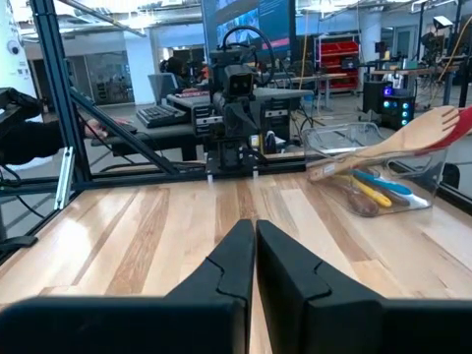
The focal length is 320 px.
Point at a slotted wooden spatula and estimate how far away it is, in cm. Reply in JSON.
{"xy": [428, 129], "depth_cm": 47.6}
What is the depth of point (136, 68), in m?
4.59
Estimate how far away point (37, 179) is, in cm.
81.2
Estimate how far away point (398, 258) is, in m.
0.41
